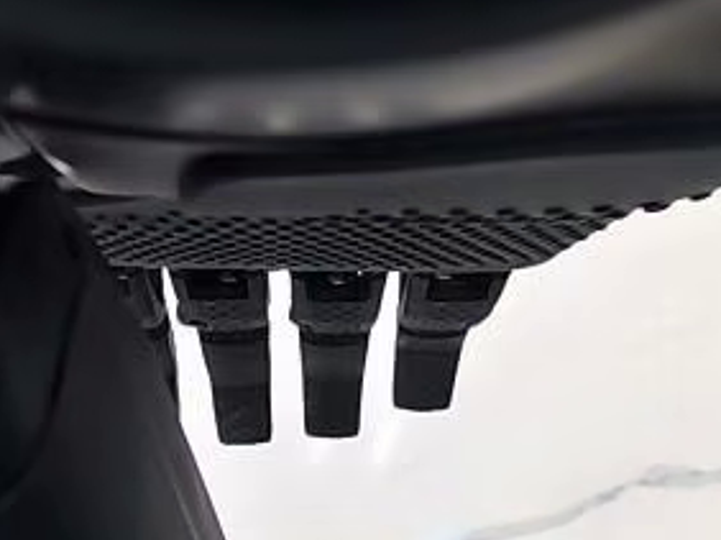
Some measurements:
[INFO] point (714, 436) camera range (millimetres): 614
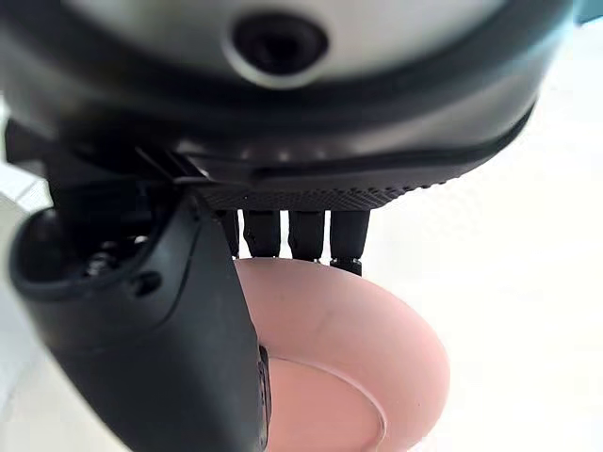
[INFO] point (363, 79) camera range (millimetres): 43
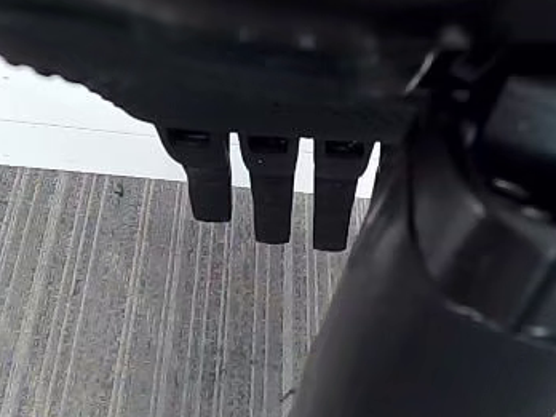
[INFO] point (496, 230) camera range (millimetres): 50
